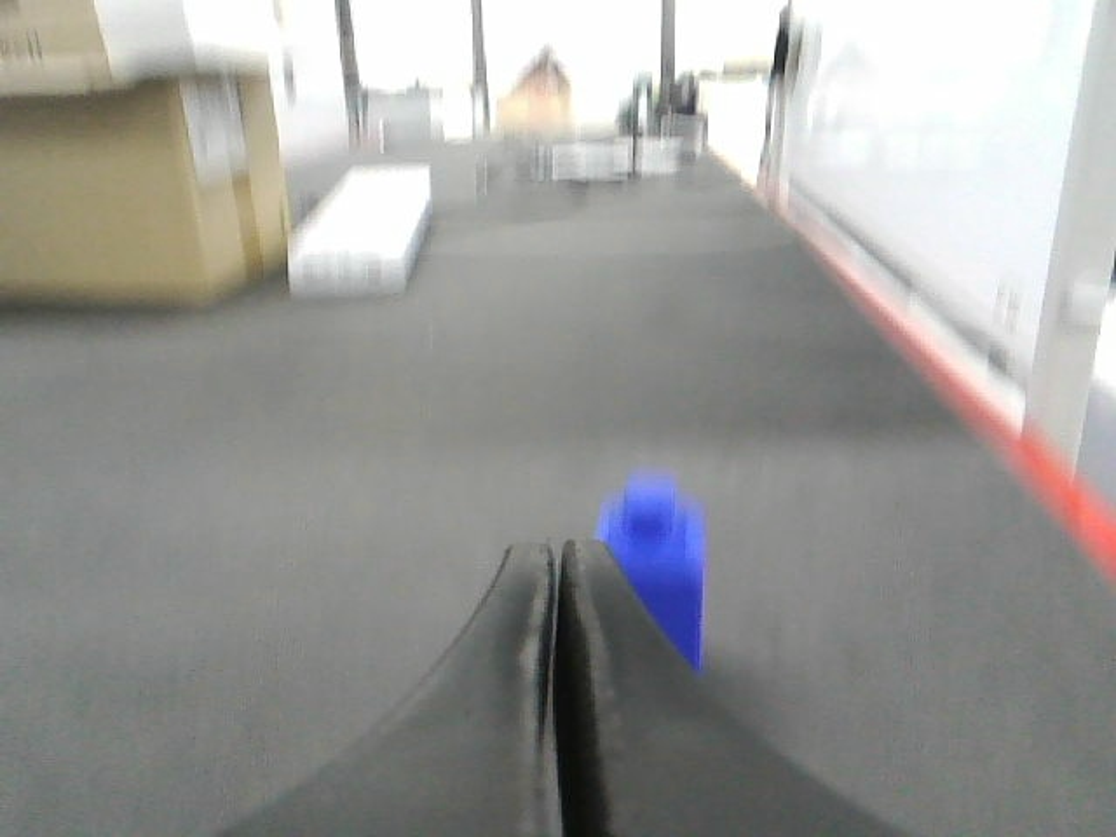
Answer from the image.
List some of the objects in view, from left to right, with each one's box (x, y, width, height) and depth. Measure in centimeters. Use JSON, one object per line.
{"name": "cardboard box", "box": [0, 78, 288, 227], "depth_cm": 99.6}
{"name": "cardboard box", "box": [0, 0, 279, 96], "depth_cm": 89.0}
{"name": "blue bottle", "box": [596, 473, 110, 197], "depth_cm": 35.5}

